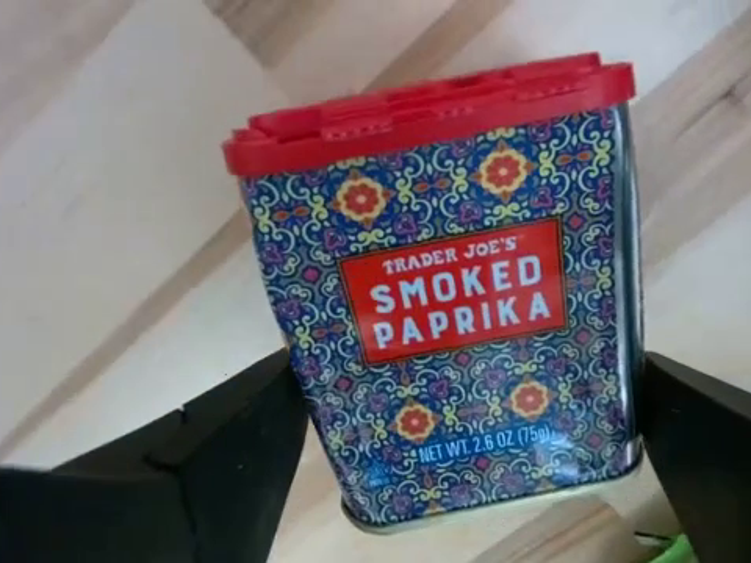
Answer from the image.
Input: need width of the smoked paprika tin
(in cm)
Output: 6.3
Input: Need depth of the red lid from the camera. (in cm)
Output: 7.6
Input: How far back from the lens is the smoked paprika tin, in cm?
Output: 7.9
